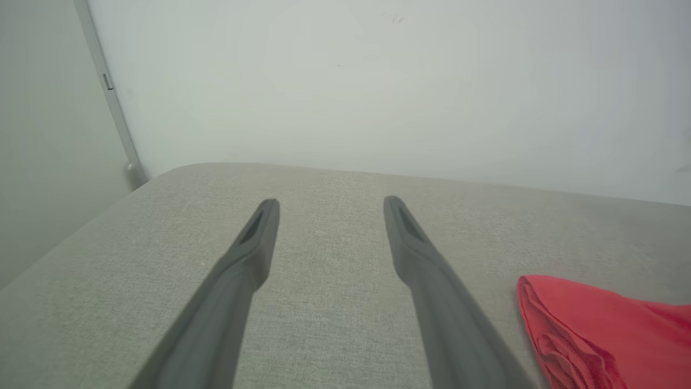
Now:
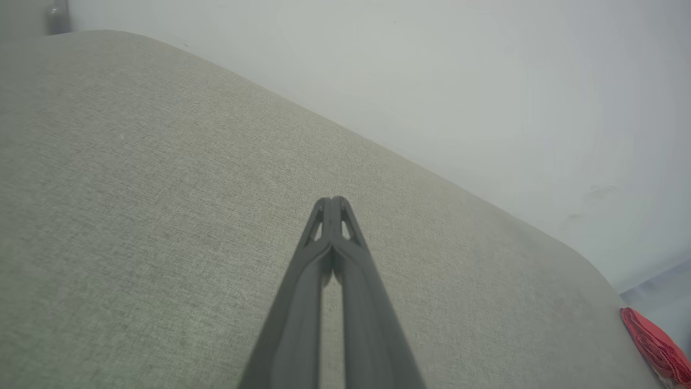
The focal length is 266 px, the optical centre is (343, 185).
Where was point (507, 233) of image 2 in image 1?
[606, 224]
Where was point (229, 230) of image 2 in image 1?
[309, 324]
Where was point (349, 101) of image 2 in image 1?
[382, 146]
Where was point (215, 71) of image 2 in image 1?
[259, 172]
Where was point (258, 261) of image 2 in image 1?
[343, 349]
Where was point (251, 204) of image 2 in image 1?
[322, 290]
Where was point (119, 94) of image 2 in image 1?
[192, 225]
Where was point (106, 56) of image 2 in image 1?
[175, 196]
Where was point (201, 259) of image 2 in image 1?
[292, 362]
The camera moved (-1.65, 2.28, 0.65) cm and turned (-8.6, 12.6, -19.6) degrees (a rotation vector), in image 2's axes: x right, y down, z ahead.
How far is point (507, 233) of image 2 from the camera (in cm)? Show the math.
Same point in image 1: (606, 224)
Lens distortion: too large to triangulate
Estimated depth ~ 43.9 cm
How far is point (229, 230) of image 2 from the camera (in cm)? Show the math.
Same point in image 1: (309, 324)
Lens distortion: small
Corrected for the turn = (309, 324) rotated by (8.6, -12.6, 19.6) degrees = (212, 256)
Disparity in y = 256 - 230 = 26 px
Pixels from centre = 256 - 185 = 71 px
Depth = (focal length * move down - pixels from centre * move ahead) / disparity = (266 * 2.28 - 71 * 0.65) / 26 = (606.48 - 46.15) / 26 = 560.33 / 26 = 21.6 cm
